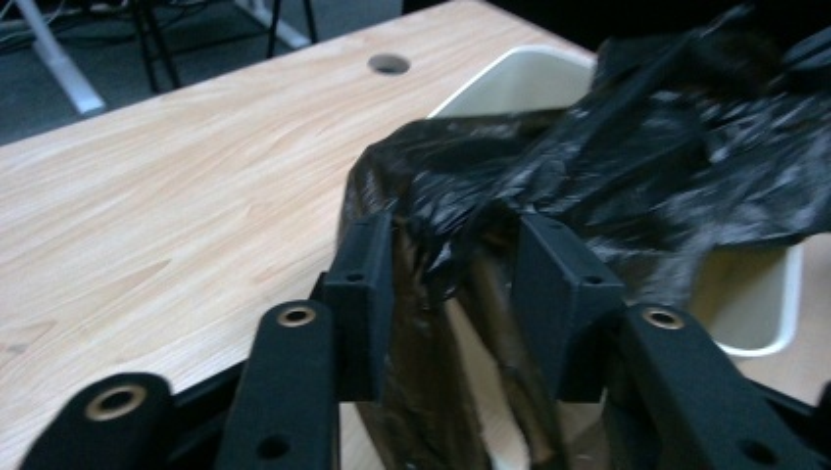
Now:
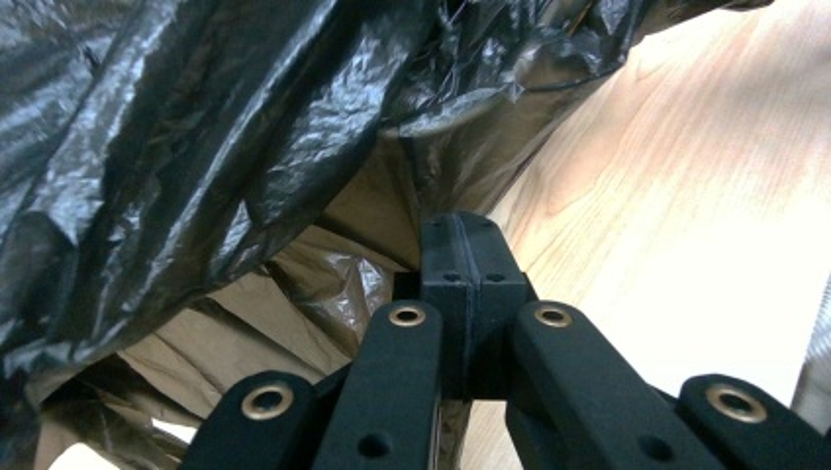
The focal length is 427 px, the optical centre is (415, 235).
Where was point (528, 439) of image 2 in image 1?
on the gripper
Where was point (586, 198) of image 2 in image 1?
hidden
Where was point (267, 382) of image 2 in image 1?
on the gripper
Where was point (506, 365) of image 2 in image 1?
on the gripper
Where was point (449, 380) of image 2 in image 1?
on the gripper
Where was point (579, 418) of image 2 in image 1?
on the gripper
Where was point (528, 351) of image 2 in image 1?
on the gripper
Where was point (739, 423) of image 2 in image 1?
on the gripper
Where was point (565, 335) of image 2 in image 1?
on the gripper
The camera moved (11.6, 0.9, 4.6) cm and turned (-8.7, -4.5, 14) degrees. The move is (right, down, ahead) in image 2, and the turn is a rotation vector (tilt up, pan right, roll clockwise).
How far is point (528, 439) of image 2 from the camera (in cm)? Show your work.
Same point in image 1: it moves with the camera, so can't triangulate
Estimated depth ≈ 7.3 cm
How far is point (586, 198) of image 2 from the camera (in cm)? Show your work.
Same point in image 1: hidden, so can't triangulate
Estimated depth ≈ 23.9 cm
